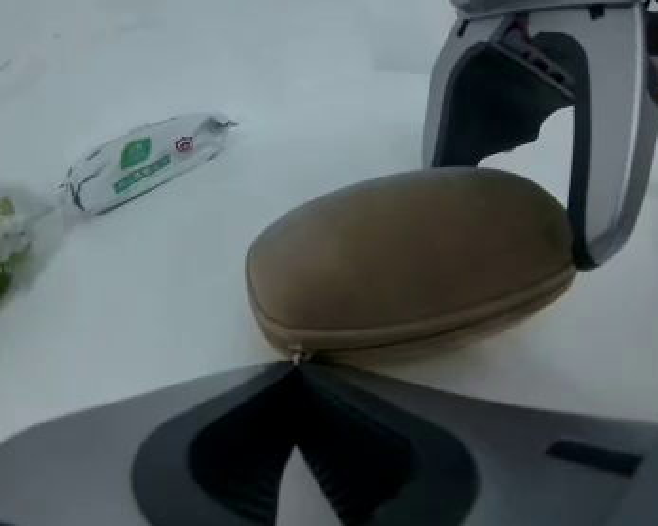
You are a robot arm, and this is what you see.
Q1. How much more depth does pixel (275, 126) have than pixel (499, 375)? (Unit: cm)
A1. 20.3 cm

Q2. Is pixel (359, 259) nearer to the camera than the white-and-green wipes packet at (148, 162), or the other way round?
A2. pixel (359, 259)

Q3. How distant is pixel (275, 126) from the white-and-green wipes packet at (148, 162)? (Unit: cm)
A3. 16.8 cm

Q4. From this vantage point, how far off is pixel (340, 168)? (Unit: cm)
A4. 24.1 cm

